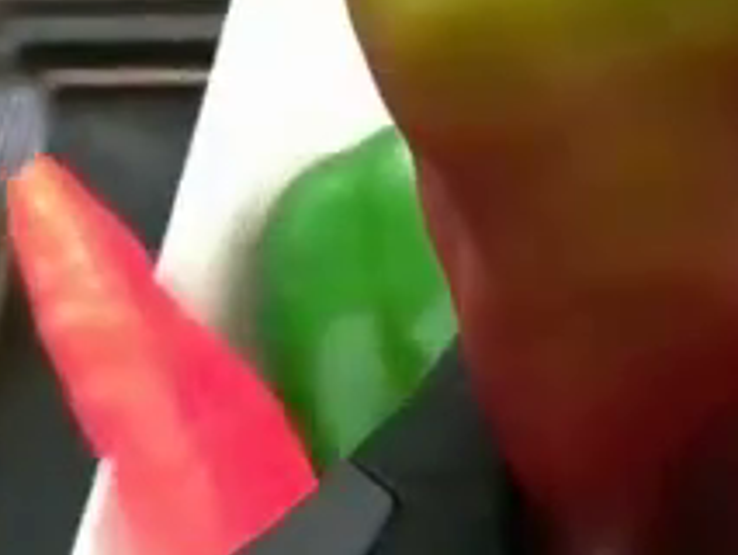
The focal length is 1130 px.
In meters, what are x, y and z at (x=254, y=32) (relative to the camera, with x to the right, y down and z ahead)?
(-0.022, -0.049, 0.229)

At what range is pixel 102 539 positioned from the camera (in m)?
0.202

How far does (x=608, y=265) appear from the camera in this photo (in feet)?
0.218

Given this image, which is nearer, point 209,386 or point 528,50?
point 528,50

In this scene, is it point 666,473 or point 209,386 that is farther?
point 209,386

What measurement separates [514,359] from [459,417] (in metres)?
0.012

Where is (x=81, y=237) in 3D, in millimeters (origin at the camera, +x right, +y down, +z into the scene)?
(-43, -7, 183)

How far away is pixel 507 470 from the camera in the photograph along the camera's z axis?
0.078 meters

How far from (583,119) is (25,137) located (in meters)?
0.293

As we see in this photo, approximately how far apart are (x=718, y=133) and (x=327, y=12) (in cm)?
19.8

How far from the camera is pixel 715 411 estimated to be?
0.074m

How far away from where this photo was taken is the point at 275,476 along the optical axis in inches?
7.80

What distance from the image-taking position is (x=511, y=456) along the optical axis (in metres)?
0.079

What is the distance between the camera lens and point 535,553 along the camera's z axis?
3.19 inches

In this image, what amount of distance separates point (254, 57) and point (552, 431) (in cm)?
16.7

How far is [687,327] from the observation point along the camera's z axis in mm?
69

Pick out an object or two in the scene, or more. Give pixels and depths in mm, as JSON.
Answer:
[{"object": "green pepper", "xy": [348, 293], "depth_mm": 210}]
